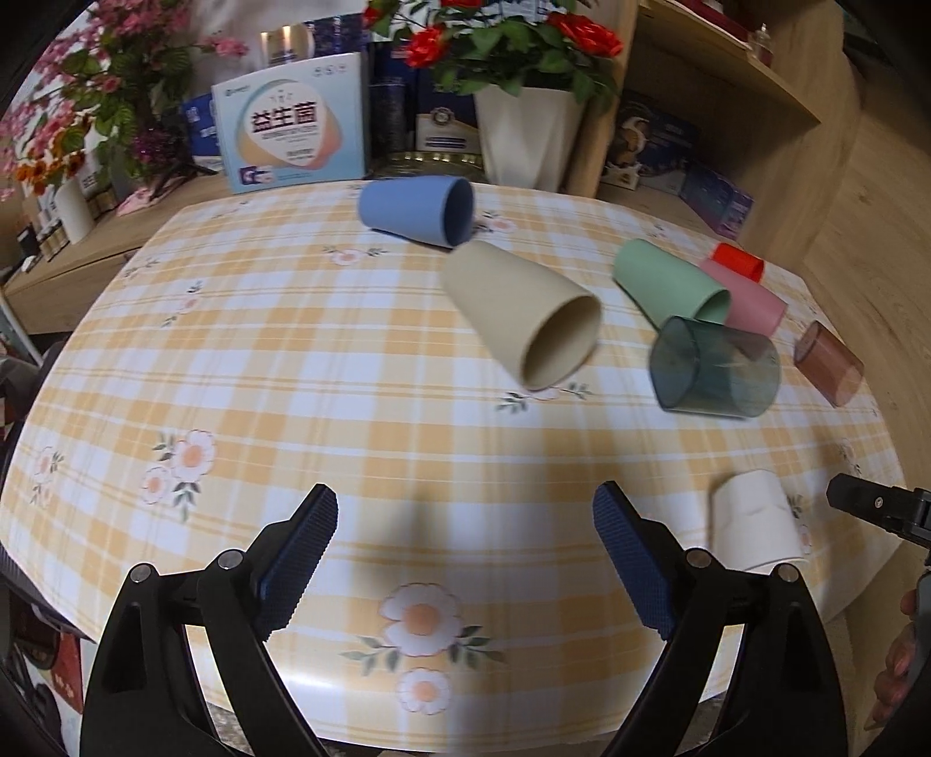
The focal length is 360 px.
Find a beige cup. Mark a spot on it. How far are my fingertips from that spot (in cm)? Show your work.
Where the fingertips would meet: at (463, 480), depth ≈ 13.1 cm
Beige cup: at (535, 319), depth ≈ 18.7 cm
Ahead = object depth − fingertip depth = 18.7 − 13.1 = 5.6 cm
Right of the fingertips ≈ 3.8 cm
Down from the fingertips ≈ -7.1 cm
Distance = √(ahead² + right² + down²) = √(5.6² + 3.8² + (-7.1)²) = 9.8 cm
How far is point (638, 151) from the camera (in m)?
0.548
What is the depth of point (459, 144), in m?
0.619
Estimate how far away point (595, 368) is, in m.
0.251
